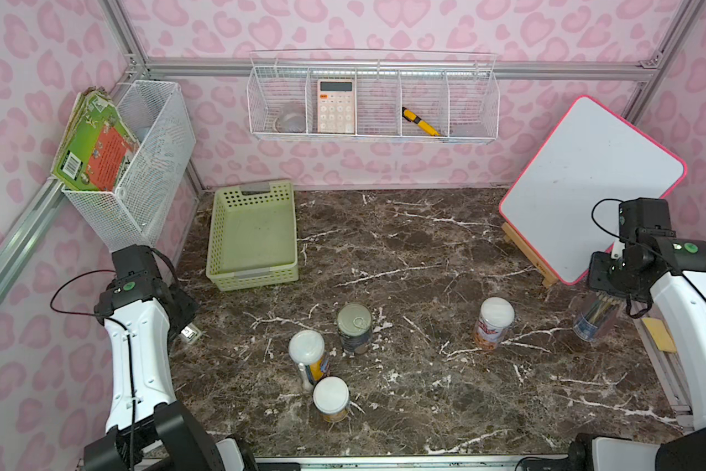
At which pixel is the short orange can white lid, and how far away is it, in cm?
(331, 393), 78.7 cm
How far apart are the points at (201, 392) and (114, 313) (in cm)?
41.1
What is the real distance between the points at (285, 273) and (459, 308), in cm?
42.3
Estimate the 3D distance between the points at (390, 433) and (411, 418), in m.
0.051
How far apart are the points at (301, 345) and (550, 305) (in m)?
0.596
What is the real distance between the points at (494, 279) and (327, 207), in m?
0.499
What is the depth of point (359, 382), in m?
0.873
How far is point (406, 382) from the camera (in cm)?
86.9
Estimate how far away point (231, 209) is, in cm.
117.3
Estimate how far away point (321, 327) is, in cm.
95.4
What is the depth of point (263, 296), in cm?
100.5
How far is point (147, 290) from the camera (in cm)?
55.4
